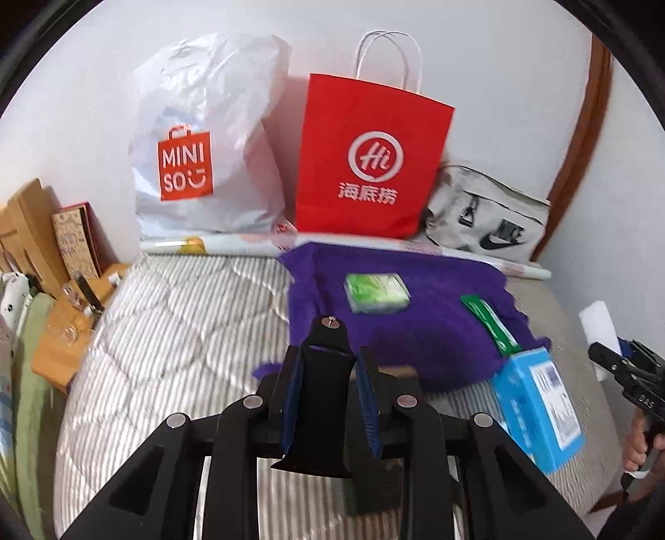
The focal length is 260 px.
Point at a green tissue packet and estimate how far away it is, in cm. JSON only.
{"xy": [370, 293], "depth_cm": 31.1}
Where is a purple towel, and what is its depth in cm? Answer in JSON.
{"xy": [435, 336], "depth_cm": 31.1}
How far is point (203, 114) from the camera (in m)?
0.24
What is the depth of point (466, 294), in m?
0.38
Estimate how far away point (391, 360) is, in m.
0.28
